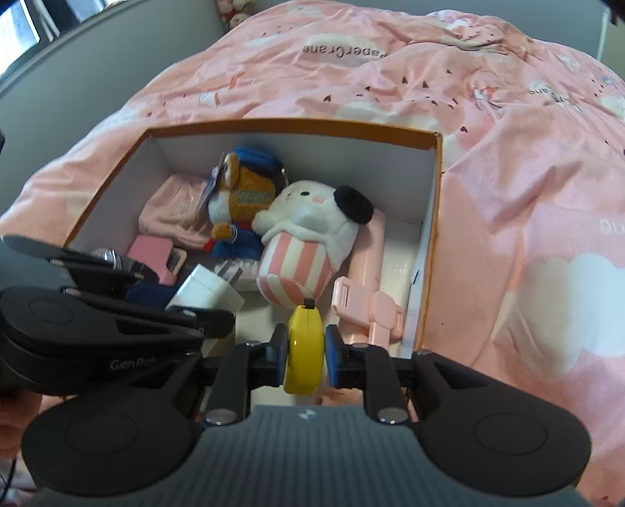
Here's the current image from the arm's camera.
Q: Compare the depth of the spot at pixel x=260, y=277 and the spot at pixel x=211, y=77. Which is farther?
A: the spot at pixel x=211, y=77
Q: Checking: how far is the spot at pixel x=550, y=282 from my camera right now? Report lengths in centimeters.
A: 18.5 cm
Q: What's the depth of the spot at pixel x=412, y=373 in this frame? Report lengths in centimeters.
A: 8.5 cm
